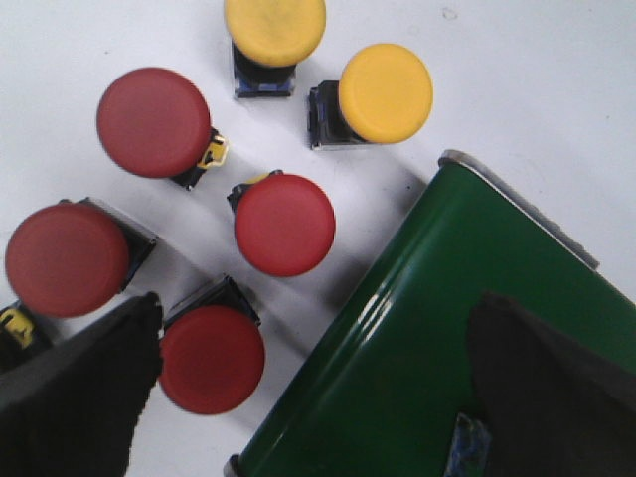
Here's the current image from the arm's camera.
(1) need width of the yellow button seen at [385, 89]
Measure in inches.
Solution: approx. 1.5 in
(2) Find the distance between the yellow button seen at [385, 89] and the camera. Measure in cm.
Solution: approx. 18.9 cm
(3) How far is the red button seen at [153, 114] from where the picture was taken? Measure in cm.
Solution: approx. 17.0 cm
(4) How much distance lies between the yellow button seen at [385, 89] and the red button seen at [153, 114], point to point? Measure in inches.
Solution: approx. 3.4 in
